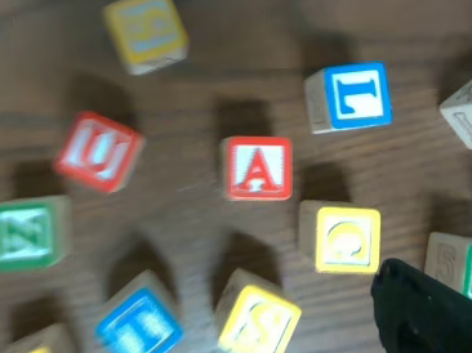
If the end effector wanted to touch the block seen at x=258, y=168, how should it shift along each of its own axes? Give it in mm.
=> 37 to the right, 27 down, 98 forward
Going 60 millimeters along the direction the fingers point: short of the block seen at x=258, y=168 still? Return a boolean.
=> True
